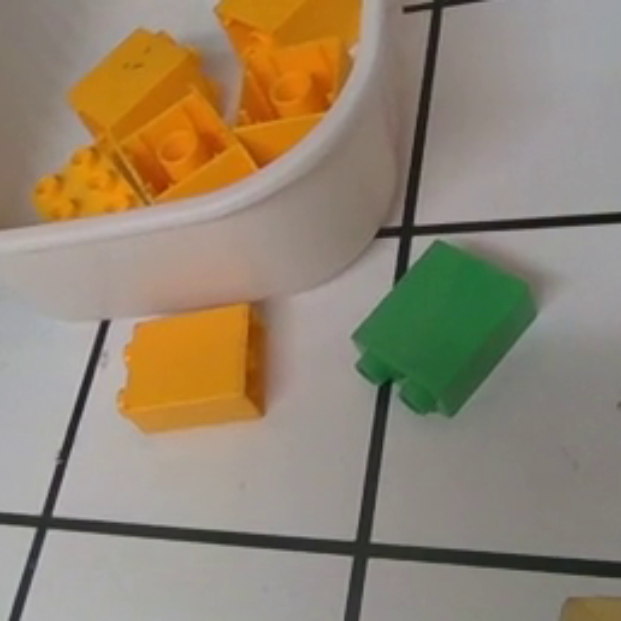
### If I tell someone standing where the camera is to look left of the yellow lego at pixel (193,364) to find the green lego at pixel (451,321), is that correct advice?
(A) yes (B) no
(B)

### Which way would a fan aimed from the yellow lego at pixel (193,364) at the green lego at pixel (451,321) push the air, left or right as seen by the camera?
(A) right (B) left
(A)

